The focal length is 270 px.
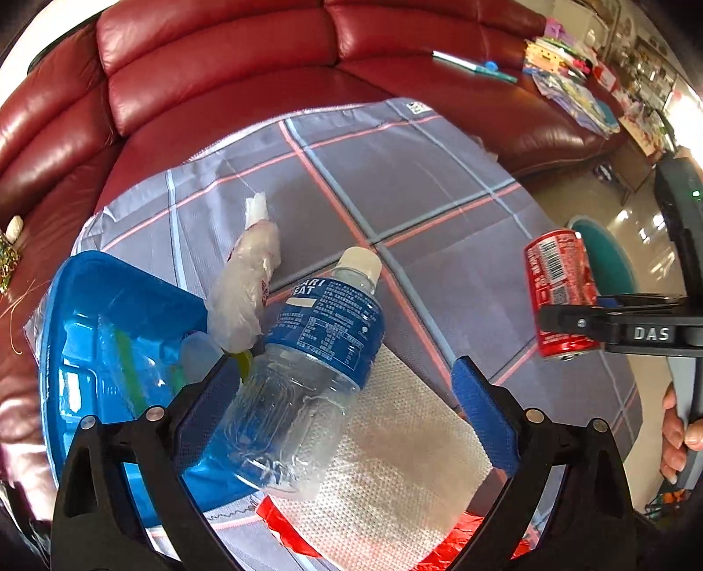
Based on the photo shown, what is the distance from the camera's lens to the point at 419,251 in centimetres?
23.2

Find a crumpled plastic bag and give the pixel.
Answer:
(246,286)

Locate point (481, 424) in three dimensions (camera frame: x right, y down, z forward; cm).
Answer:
(5.0, 5.0, 7.9)

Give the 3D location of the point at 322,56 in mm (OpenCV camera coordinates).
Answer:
(-67, -710, 612)

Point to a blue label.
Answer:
[327,322]

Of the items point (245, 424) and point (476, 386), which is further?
point (245, 424)

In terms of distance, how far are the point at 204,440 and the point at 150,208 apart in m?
0.304

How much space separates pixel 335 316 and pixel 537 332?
0.152m

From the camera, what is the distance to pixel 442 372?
186mm

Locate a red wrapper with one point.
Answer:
(286,523)

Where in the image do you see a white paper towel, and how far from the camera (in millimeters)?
(396, 461), 142 millimeters

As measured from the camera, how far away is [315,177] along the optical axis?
0.274m

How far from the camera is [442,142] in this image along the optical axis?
0.311m

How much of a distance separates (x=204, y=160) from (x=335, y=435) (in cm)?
33.9

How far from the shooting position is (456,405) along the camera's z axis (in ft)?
0.574

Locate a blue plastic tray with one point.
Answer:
[88, 308]

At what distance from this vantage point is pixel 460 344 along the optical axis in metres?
0.196

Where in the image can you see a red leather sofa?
[220,66]

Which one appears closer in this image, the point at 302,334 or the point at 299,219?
the point at 302,334

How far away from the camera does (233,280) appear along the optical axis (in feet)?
0.492

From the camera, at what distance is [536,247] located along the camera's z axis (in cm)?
16.9

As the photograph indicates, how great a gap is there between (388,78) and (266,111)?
0.364 meters

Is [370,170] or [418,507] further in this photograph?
[370,170]
